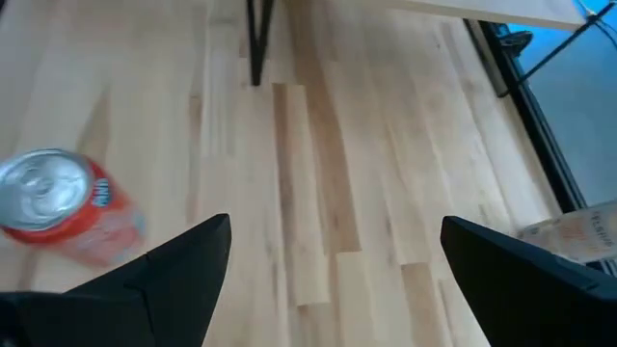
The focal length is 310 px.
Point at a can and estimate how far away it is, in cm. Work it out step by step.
Location: (69, 212)
Edges: (56, 249), (86, 157)
Span in the image = √((86 − 56)² + (249 − 157)²) = 97 px
True span ≈ 6.2 cm
Depth = focal length × true span ÷ span in the image = 310 × 6.2 ÷ 97 = 19.8 cm
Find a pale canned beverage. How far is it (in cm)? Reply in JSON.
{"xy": [576, 235], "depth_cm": 33.9}
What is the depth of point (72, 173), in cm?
19.8
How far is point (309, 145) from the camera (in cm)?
39.5
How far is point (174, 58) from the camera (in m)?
0.400
